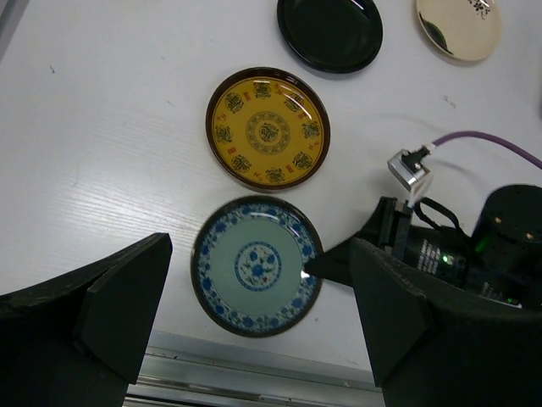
left or right of the jaws: the teal plate at (251,283)
Use a full sentence.
From the hand's current position, the teal plate at (251,283) is to the left.
How far is the round mustard patterned plate at (266,122) in front of your fingers, counting only the gripper's forward direction? Roughly is fine. Use a full sentence.
To be level with the round mustard patterned plate at (266,122), the gripper must still advance 25 cm.
right shift needed to reach the black plate at (335,34)?
yes
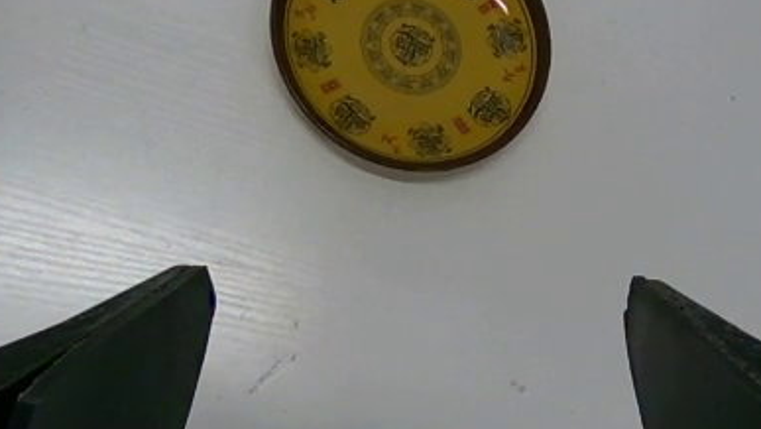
left or right of the jaws: the round mustard patterned plate at (408,18)
Use a full sentence.
From the hand's current position, the round mustard patterned plate at (408,18) is to the left.
How far is the round mustard patterned plate at (408,18) in front of your fingers, counting only the gripper's forward direction? Roughly is fine. Use a full sentence.
To be level with the round mustard patterned plate at (408,18), the gripper must still advance 26 cm.
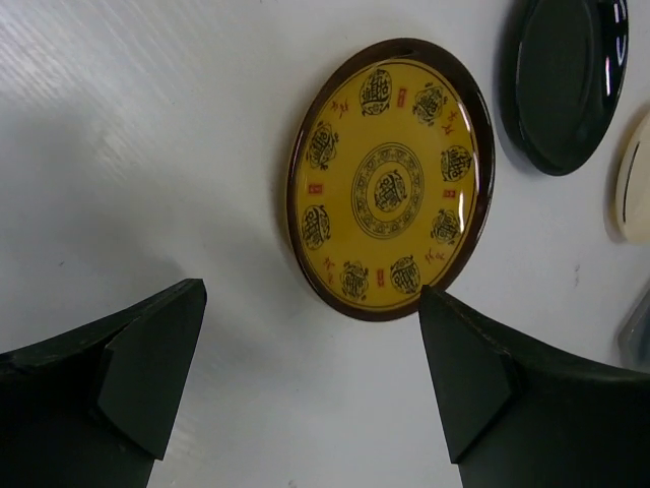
left or right of the jaws: the black plate at (565,56)
Use a full sentence.
From the hand's current position, the black plate at (565,56) is to the right.
How far is the round mustard patterned plate at (391,170) in front of your fingers, counting only the gripper's forward direction? Roughly is fine. Use a full sentence.
To be level with the round mustard patterned plate at (391,170), the gripper must still advance 9 cm.
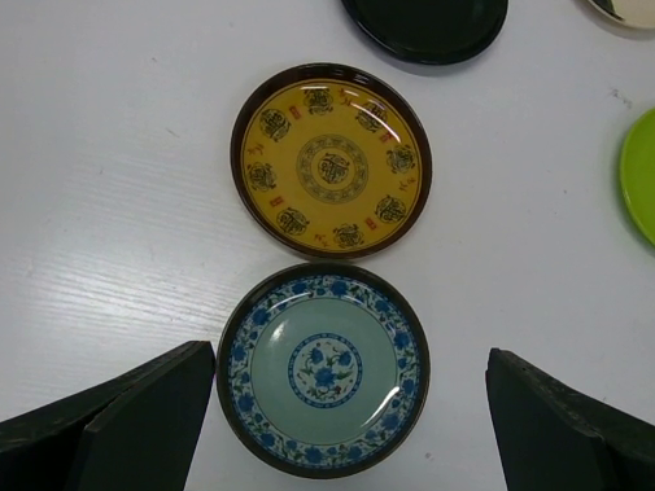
left or right of the jaws: the round mustard patterned plate at (331,149)
Use a full sentence.
From the hand's current position, the round mustard patterned plate at (331,149) is to the left.
How far is the round mustard patterned plate at (331,149) in front of your fingers, counting only the gripper's forward direction? Roughly is fine. Use a full sentence.
To be level with the round mustard patterned plate at (331,149), the gripper must still advance 25 cm.
